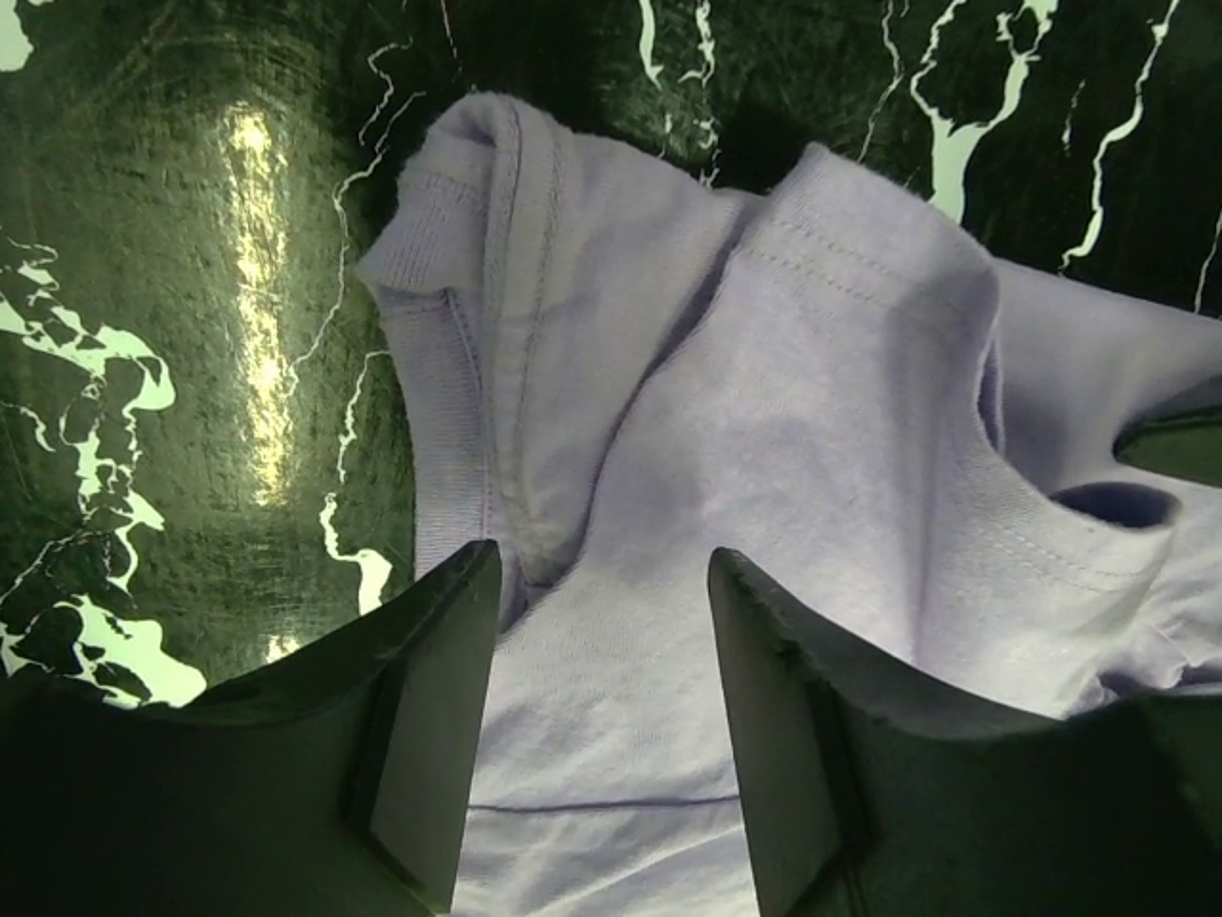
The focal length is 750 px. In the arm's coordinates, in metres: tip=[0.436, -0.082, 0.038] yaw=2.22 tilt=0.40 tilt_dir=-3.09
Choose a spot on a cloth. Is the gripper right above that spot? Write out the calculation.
Cloth: pixel (659, 371)
Where the gripper would land: (597, 543)
Gap right in the image ≈ 0.012 m
Gap up in the image ≈ 0.036 m
Image right, in the arm's axes = (cos(yaw), sin(yaw)) = (cos(2.22), sin(2.22)) = (-0.605, 0.797)
Image up, in the arm's axes = (-sin(yaw), cos(yaw)) = (-0.797, -0.605)
Move = gap right × image right + gap up × image up = 0.012 × (-0.605, 0.797) + 0.036 × (-0.797, -0.605) = (-0.036, -0.012) m
New position = tip + move = (0.436, -0.082) + (-0.036, -0.012) = (0.400, -0.094) m
Length of the move = √((-0.036)² + (-0.012)²) = 0.038 m
Lined up (within 0.02 m)? 0.038 ≥ 0.02, so no
